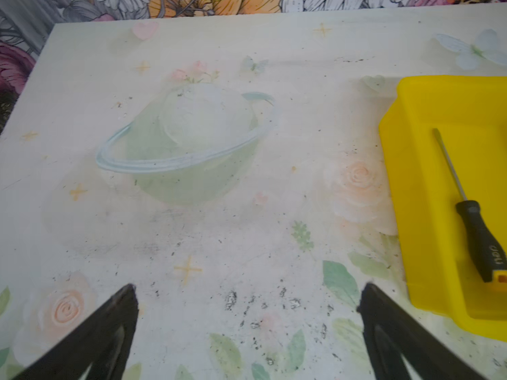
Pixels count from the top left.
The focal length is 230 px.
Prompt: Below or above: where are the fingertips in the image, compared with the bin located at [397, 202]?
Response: below

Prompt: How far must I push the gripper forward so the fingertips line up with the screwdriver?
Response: 12.7 cm

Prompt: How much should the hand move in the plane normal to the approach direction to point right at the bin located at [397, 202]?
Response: right 18.0 cm, down 6.8 cm

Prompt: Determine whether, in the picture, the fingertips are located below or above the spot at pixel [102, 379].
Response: above

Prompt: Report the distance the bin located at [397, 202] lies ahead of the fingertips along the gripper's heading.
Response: 16.7 cm

